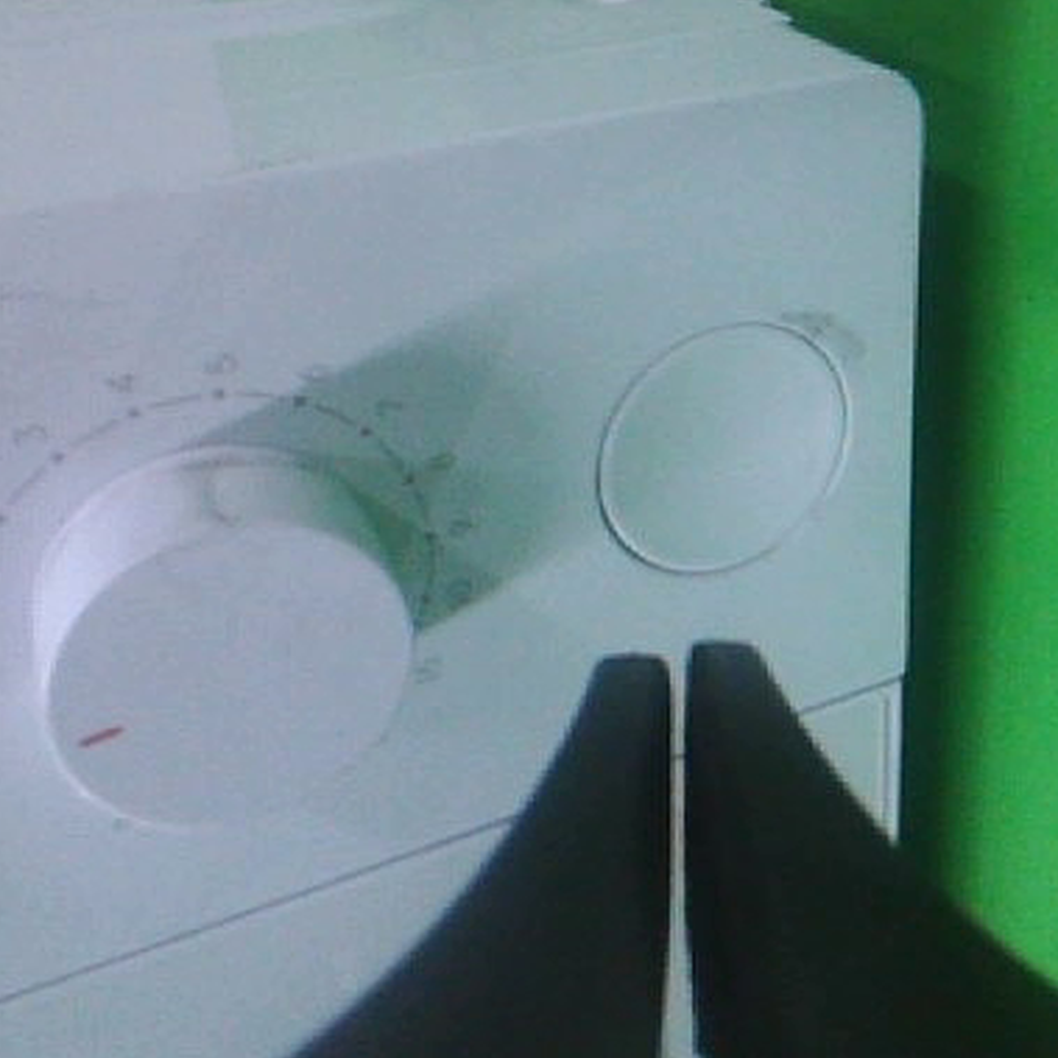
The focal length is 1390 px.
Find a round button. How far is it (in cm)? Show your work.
Position in the image: (724, 439)
Opposite edges: (624, 543), (818, 350)
Span in the image = √((818 - 624)² + (543 - 350)²) = 274 px
Actual span ≈ 3.3 cm
Distance from the camera = focal length · actual span / span in the image = 1390 · 3.3 / 274 = 16.7 cm
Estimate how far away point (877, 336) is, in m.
0.17
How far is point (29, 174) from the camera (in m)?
0.14
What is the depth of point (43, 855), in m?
0.16
